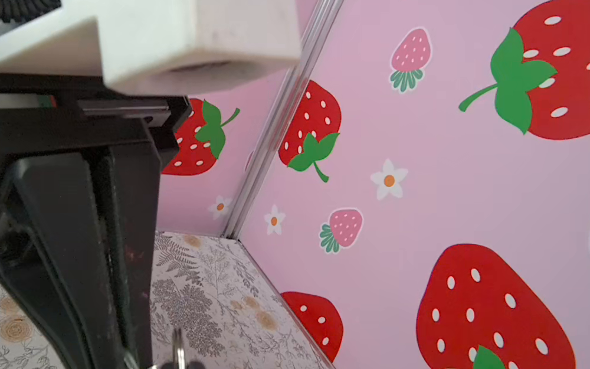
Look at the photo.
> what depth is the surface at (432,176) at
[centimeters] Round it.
67 cm
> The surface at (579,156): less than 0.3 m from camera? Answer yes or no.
no
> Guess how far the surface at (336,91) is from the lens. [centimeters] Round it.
82 cm
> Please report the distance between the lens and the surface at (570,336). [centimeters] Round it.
54 cm
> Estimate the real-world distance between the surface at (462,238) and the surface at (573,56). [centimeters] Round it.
24 cm
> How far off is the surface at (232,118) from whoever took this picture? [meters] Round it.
0.84 m
